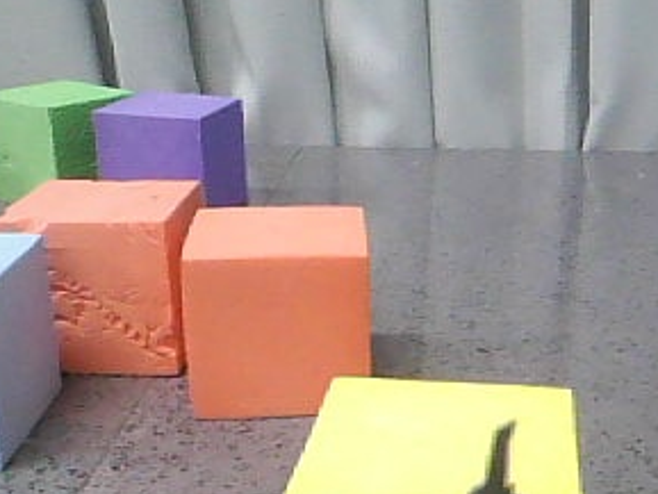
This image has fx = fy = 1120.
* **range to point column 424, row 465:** 23.5 centimetres
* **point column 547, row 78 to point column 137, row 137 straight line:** 30.1 centimetres
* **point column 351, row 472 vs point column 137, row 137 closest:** point column 351, row 472
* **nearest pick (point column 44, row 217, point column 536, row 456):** point column 536, row 456
